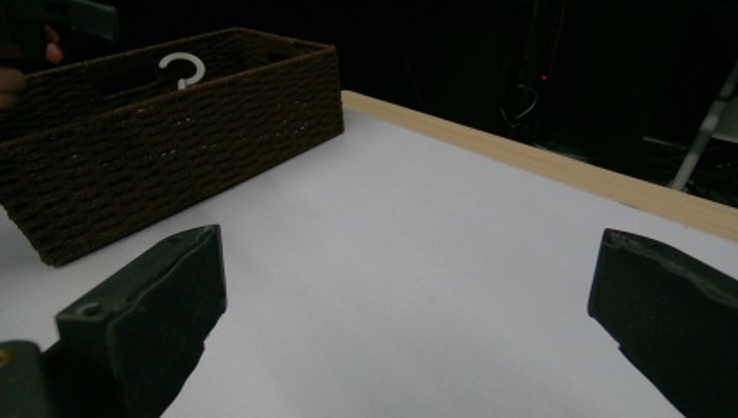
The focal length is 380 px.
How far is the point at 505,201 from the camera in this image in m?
0.40

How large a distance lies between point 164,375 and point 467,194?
0.38 meters

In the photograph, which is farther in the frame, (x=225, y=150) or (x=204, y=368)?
(x=225, y=150)

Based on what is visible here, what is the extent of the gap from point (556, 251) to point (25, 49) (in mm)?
482

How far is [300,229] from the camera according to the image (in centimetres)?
39.0

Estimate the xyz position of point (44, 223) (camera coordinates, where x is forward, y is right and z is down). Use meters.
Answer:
(0.341, -0.294, 0.014)

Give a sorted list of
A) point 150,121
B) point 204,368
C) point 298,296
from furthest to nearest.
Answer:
point 150,121
point 298,296
point 204,368

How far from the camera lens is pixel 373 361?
0.27 meters

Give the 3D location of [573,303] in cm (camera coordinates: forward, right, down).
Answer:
(29.1, 15.8, 7.4)

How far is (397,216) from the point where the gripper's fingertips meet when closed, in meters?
0.28

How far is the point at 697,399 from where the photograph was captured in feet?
0.19

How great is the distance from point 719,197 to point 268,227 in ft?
6.07

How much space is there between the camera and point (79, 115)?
0.52 meters

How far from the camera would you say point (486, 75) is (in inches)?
60.19

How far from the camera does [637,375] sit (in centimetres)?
24.3

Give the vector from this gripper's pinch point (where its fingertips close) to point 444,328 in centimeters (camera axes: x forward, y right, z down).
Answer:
(17.0, 4.8, 8.3)

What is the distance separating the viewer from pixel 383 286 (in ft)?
1.05

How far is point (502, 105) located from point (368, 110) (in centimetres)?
114.0

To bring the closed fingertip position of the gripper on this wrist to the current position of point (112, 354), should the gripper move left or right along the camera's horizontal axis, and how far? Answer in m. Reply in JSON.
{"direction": "left", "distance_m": 0.048}

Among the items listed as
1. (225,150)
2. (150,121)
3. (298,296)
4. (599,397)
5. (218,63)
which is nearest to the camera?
(599,397)

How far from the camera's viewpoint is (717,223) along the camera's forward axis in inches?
15.06

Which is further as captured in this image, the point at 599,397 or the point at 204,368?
the point at 204,368

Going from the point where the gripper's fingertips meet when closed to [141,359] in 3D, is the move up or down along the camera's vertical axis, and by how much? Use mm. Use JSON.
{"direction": "down", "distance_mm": 19}

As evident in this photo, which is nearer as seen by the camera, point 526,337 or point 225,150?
point 526,337

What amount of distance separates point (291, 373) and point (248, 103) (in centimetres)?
30.2

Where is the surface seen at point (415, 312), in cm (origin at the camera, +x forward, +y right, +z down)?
(29.6, 3.7, 8.1)

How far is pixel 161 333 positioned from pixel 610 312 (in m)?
0.08
